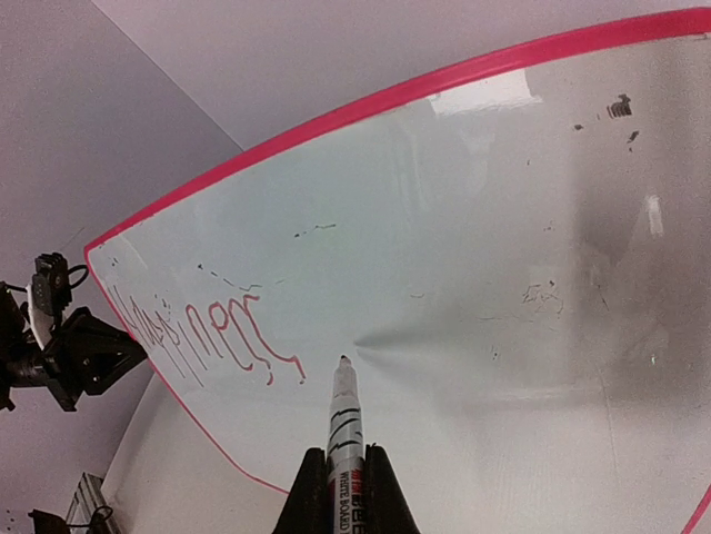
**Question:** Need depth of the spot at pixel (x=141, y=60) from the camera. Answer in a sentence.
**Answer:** I'd estimate 570 mm.

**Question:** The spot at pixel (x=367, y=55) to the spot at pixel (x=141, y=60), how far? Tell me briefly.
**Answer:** 452 mm

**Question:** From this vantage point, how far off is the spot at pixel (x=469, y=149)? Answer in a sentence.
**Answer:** The depth is 92 mm.

